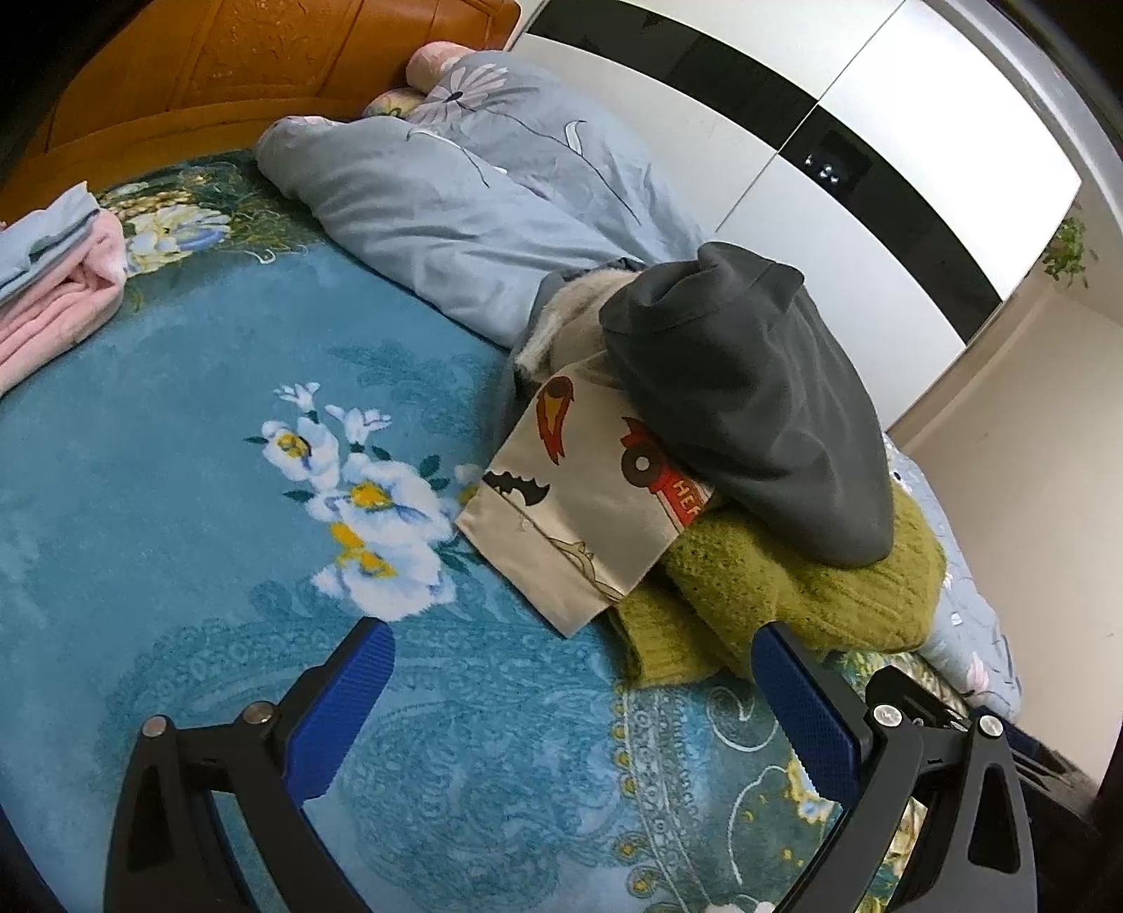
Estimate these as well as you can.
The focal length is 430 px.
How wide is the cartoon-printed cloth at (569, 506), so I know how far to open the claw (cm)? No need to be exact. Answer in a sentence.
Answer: The physical width of the cartoon-printed cloth at (569, 506) comes out to 12 cm.
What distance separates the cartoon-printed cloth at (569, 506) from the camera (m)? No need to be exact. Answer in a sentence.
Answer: From the viewpoint of this photo, the cartoon-printed cloth at (569, 506) is 0.25 m away.
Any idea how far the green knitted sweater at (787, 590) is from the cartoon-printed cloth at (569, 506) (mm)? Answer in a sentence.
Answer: The Euclidean distance from the green knitted sweater at (787, 590) to the cartoon-printed cloth at (569, 506) measures 146 mm.
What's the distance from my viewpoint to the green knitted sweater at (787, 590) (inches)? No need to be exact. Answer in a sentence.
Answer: From where the picture was taken, the green knitted sweater at (787, 590) is about 9 in away.
